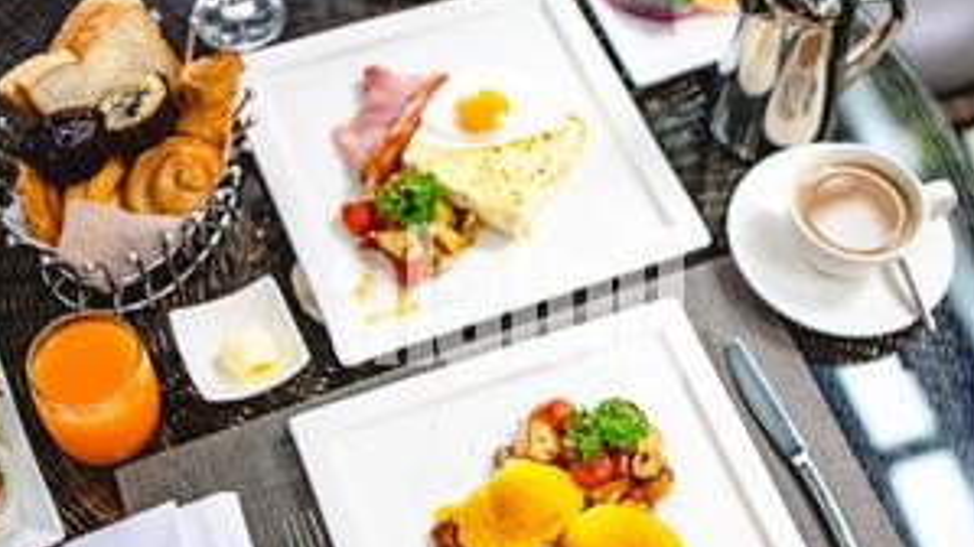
1. Guess how far the woven placemat located at 721,320 is from the lens.
a: 2.8 ft b: 4.1 ft
b
2. What's the distance to the breakfast plate with bacon and eggs located at 460,167 from the camera position?
a: 6.4 ft b: 4.2 ft c: 2.7 ft
b
